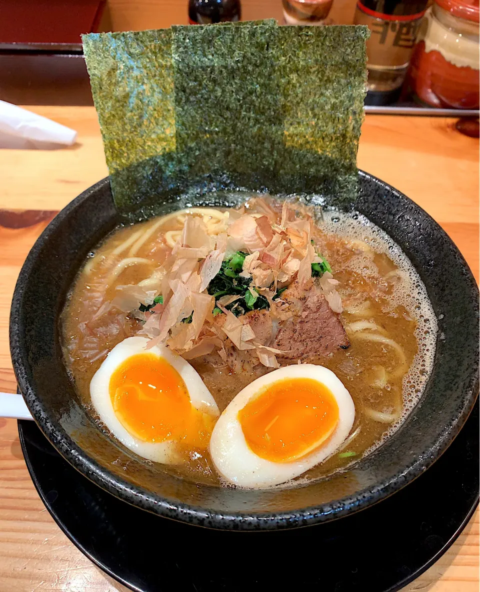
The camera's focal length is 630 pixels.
the egg white seen at (262, 468) broader than 1 centimeter
Answer:
Yes.
How much jaw opening does the soft-boiled egg half seen at (281, 425) require? (in cm) No need to be exact.
Answer:
4
Camera distance of the soft-boiled egg half seen at (281, 425)? (in cm) No need to be exact.
Answer:
22
open gripper how much for the egg yolk seen at (157, 403)? (in cm) No need to be exact.
Answer:
3
Check the length of the egg yolk seen at (157, 403). (in cm) No need to be exact.
Answer:
4
What would the egg white seen at (262, 468) measure tip to tip? (in cm) No need to be exact.
Answer:
5
How long is it, the soft-boiled egg half seen at (281, 425)? (in cm) No need to be exact.
Answer:
5
